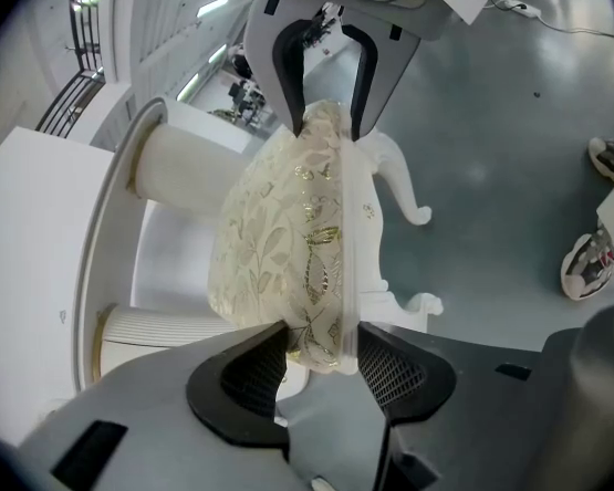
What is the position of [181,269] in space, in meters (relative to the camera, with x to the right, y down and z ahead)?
(-0.702, 0.136, 0.823)

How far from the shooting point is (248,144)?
3.524 m

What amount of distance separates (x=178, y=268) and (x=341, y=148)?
40.90 inches

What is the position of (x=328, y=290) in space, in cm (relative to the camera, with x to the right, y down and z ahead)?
(1.3, 2.8, 10.2)

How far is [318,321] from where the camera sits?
101 millimetres

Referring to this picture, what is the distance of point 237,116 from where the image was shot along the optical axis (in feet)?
11.373

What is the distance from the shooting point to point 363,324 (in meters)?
0.098

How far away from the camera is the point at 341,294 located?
100 millimetres

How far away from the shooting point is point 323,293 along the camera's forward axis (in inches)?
4.04

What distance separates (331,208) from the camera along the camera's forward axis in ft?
0.366

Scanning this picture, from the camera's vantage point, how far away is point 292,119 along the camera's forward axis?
119 millimetres

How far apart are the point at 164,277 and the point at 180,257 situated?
144 mm

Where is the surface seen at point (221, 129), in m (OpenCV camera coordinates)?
(-2.027, -2.681, 3.218)

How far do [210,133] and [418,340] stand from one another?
4557 millimetres

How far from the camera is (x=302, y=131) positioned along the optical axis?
131 mm
